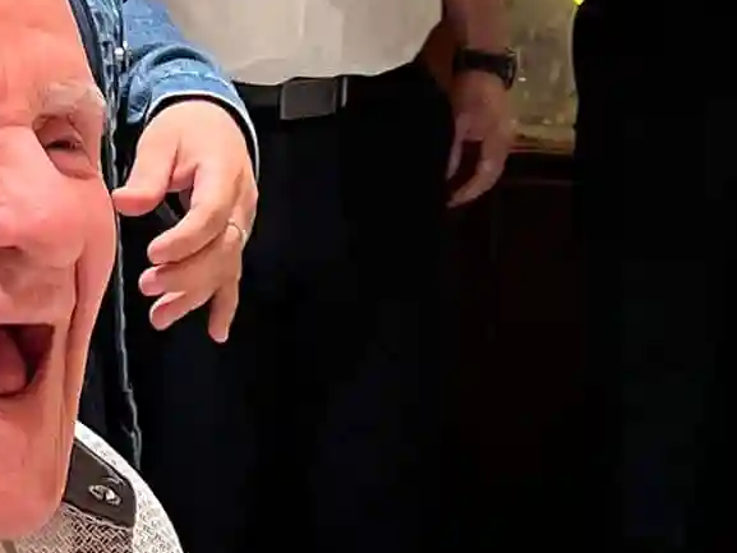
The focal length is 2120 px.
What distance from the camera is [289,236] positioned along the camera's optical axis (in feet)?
8.63

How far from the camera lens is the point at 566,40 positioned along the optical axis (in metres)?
3.27

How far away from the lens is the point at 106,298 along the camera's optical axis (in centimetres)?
173

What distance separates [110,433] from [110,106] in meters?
0.29

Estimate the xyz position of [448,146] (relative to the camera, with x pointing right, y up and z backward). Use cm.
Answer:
(11, 18, -287)

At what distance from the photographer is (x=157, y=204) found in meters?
1.61

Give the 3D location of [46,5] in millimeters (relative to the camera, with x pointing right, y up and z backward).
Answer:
(-159, 134, -1052)

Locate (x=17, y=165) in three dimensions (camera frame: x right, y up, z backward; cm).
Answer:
(-17, 5, -102)

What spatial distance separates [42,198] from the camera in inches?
40.0

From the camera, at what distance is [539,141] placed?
10.7 ft

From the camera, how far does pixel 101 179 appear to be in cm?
111

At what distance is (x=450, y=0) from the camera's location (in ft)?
9.39

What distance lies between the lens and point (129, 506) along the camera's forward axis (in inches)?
49.1
